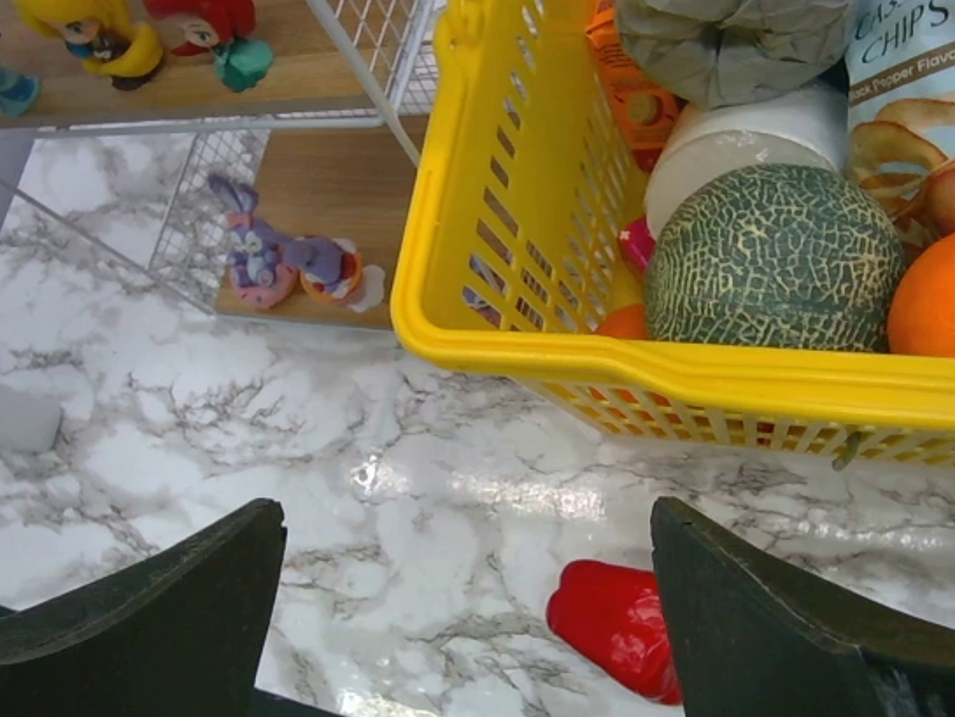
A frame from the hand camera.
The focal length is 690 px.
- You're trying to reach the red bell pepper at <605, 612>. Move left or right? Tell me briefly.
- Going by the photo, right.
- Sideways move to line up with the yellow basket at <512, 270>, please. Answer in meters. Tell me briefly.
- Around 0.017m to the right.
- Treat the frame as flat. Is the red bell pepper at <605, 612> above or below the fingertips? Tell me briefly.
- The red bell pepper at <605, 612> appears below the fingertips in the frame.
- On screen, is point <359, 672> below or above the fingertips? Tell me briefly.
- Point <359, 672> appears below the fingertips in the photo.
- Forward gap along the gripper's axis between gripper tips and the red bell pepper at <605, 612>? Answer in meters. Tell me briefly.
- Close to 0.081m.
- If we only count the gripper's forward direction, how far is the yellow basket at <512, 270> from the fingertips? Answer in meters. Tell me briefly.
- Looks like 0.182m.
